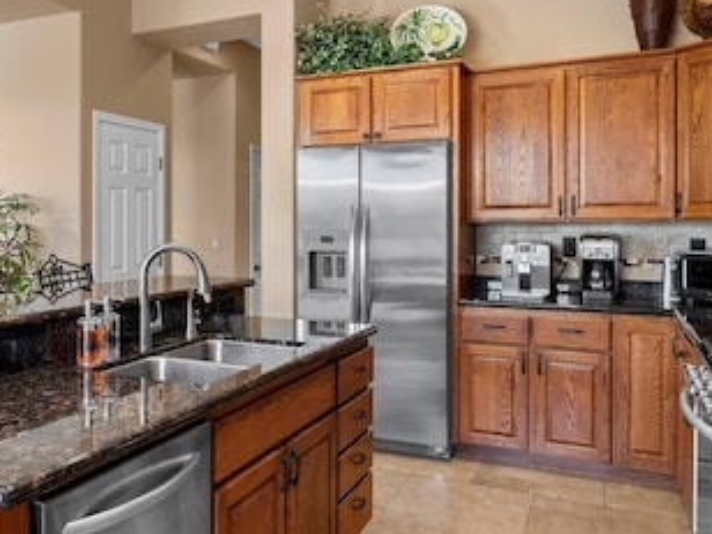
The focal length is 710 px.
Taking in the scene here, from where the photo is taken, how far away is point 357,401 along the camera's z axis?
9.08 feet

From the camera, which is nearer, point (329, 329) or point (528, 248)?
point (329, 329)

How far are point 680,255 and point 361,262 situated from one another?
63.9 inches

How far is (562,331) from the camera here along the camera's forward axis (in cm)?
404

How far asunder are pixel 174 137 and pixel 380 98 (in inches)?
123

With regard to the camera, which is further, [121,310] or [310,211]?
[310,211]

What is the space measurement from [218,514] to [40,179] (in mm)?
3472

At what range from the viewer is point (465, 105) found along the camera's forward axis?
431 cm

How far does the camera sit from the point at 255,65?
22.6 ft

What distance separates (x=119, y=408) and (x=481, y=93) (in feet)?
10.9

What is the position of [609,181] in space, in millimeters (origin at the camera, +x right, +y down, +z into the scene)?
(1347, -485, 4195)

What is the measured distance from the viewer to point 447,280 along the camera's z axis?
4160 mm

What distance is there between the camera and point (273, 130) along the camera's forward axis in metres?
4.47

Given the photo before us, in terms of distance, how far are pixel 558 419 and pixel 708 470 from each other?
179 centimetres

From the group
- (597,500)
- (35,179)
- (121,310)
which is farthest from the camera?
(35,179)

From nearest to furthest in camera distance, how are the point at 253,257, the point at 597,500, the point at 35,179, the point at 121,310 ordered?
the point at 121,310 < the point at 597,500 < the point at 35,179 < the point at 253,257

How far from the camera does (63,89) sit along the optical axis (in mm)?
4330

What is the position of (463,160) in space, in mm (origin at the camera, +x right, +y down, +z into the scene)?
(596, -632, 4291)

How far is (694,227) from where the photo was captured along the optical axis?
441 cm

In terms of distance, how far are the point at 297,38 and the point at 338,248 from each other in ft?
4.46

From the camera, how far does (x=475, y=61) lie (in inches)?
185

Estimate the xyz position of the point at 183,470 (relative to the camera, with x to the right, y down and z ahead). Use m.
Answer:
(-0.39, 0.45, 1.57)

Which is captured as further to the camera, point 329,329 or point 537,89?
point 537,89
